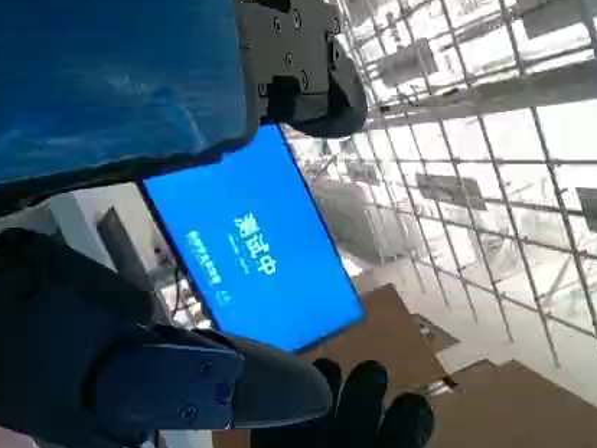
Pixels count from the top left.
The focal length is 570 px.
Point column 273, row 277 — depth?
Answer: 53.7 in
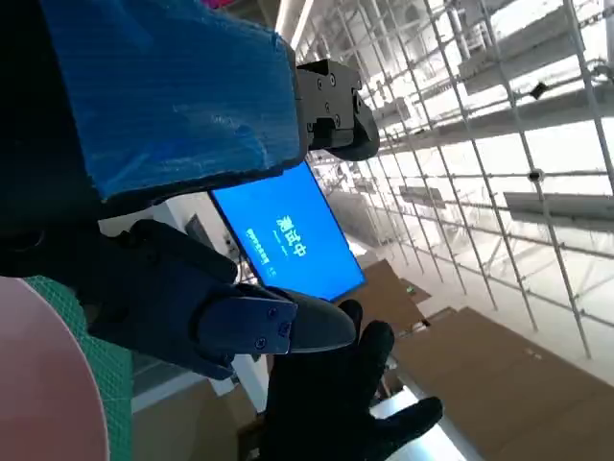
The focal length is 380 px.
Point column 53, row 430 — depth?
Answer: 10.9 in
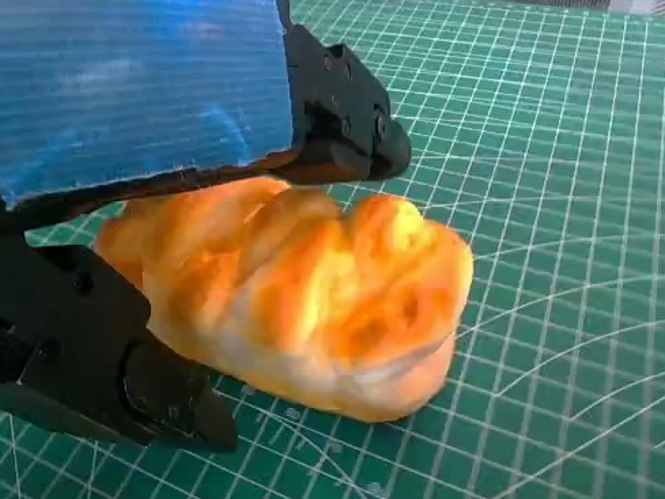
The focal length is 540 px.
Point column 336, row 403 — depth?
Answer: 5.3 in
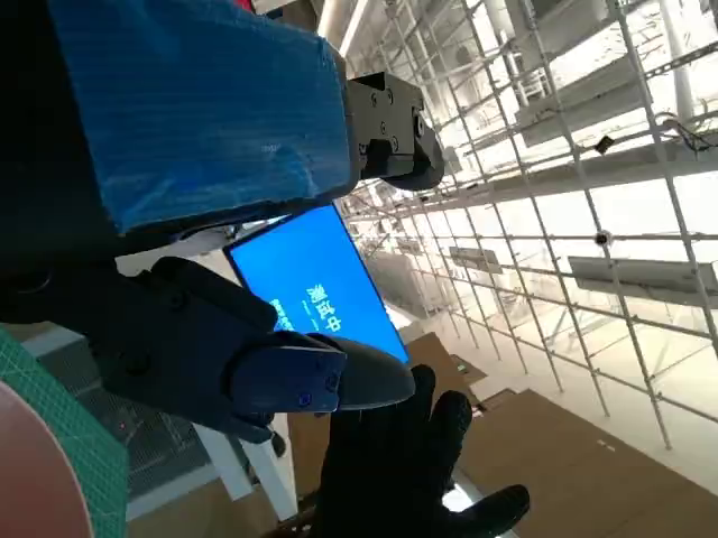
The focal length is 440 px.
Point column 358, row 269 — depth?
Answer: 54.4 in
